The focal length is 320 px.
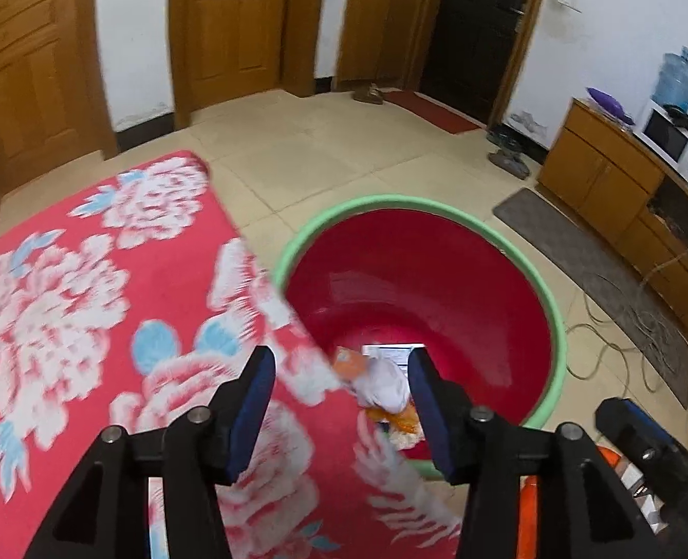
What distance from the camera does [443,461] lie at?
2.76 inches

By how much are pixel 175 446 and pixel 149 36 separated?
5.760 ft

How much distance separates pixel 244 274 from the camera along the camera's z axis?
0.210 m

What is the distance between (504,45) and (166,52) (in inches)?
86.33

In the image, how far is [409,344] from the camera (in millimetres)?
448

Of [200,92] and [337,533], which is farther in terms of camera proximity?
[200,92]

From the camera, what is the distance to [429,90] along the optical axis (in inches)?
91.37

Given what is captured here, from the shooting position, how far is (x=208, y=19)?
4.097 ft

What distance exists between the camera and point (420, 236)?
31.5cm

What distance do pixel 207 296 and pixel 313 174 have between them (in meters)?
1.185

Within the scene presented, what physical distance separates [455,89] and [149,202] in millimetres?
2631

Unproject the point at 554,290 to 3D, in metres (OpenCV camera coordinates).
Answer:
(0.811, 0.045, 1.022)

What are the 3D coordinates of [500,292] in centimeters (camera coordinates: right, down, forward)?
(15.9, 1.3, 29.4)

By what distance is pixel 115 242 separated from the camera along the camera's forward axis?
21.3cm

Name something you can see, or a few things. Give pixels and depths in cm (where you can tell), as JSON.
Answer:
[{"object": "orange wrappers", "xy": [349, 362], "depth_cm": 39.9}, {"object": "red bin", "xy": [452, 293], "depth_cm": 35.1}, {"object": "white card", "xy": [393, 352], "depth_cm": 44.4}, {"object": "white glove", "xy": [383, 385], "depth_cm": 39.5}, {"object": "floral red tablecloth", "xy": [67, 293]}]

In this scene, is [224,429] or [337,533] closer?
[224,429]

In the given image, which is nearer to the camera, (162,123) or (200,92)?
(162,123)

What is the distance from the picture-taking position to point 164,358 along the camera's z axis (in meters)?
0.162
